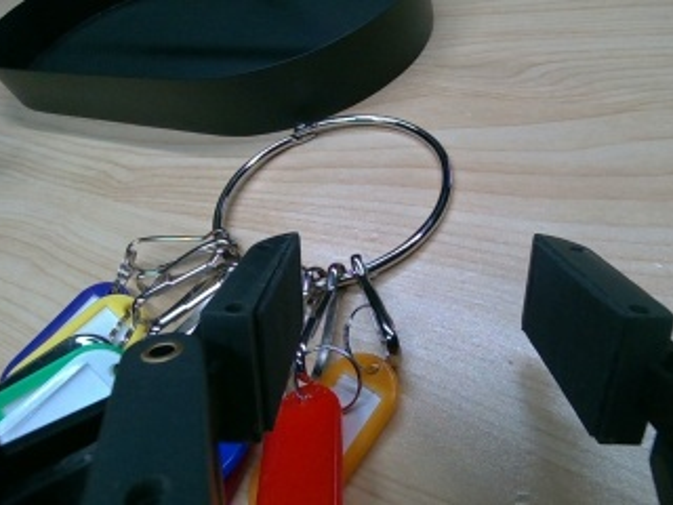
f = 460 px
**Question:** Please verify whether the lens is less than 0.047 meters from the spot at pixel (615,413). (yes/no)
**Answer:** No

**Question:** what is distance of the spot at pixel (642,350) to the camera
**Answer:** 0.062 meters

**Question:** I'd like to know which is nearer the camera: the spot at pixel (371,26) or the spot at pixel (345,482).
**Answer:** The spot at pixel (345,482)

